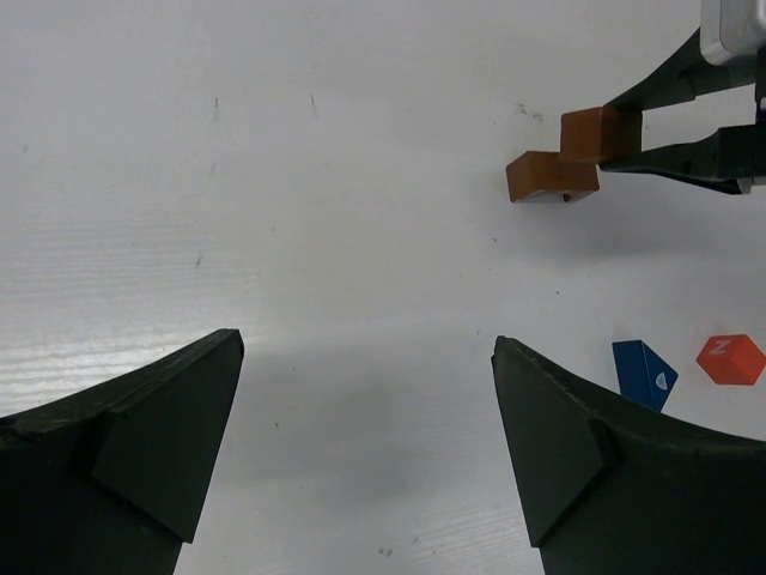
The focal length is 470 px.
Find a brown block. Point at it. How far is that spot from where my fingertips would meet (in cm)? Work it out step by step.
Where the fingertips would meet: pixel (363, 344), depth ~ 14.9 cm
Brown block: pixel (596, 134), depth ~ 28.1 cm
Forward = object depth - fingertip depth = 28.1 - 14.9 = 13.2 cm
Right of the fingertips ~ 13.5 cm
Down from the fingertips ~ -11.1 cm
Total distance = sqrt(forward**2 + right**2 + down**2) = sqrt(13.2**2 + 13.5**2 + (-11.1)**2) = 21.9 cm
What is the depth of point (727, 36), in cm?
14.5
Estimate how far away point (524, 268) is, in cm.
35.1
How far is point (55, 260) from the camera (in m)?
0.263
